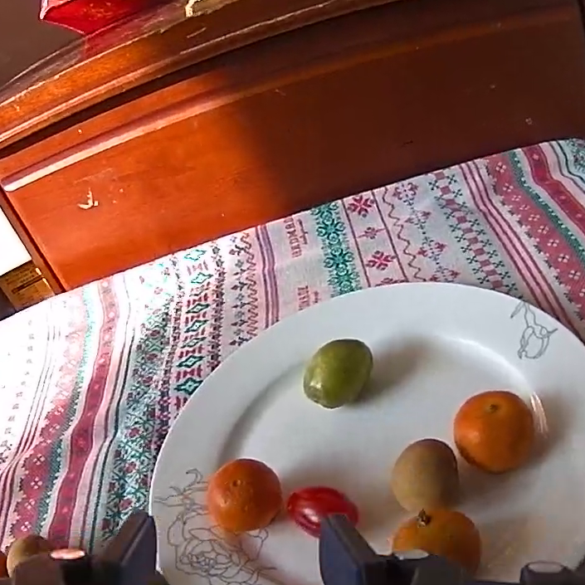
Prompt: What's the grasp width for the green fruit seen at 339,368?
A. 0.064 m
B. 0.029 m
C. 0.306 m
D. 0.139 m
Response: B

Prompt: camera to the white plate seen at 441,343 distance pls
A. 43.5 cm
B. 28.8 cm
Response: B

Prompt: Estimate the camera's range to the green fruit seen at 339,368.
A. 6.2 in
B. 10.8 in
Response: B

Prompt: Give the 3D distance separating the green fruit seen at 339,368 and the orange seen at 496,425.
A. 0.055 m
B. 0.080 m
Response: B

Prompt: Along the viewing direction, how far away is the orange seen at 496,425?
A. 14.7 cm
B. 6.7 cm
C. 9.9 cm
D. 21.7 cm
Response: D

